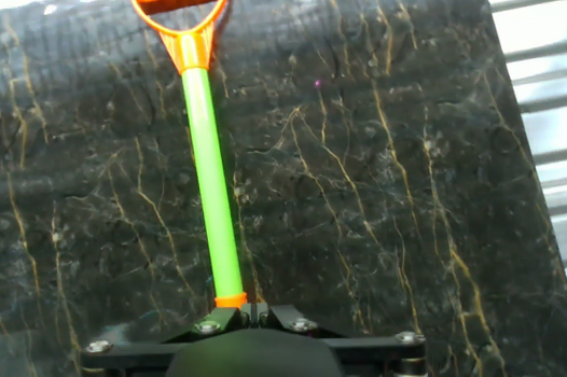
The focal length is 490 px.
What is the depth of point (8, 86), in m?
0.39
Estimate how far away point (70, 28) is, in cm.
38.6
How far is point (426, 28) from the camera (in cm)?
36.6
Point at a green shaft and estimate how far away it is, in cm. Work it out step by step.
Location: (196, 79)
Endpoints: (194, 68), (230, 296)
Apparent size = √((230 - 194)² + (296 - 68)²) = 231 px
Physical size ≈ 16.6 cm
Distance = focal length × physical size / apparent size = 490 × 16.6 / 231 = 35.2 cm
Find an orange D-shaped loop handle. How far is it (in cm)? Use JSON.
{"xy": [189, 43], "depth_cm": 36.0}
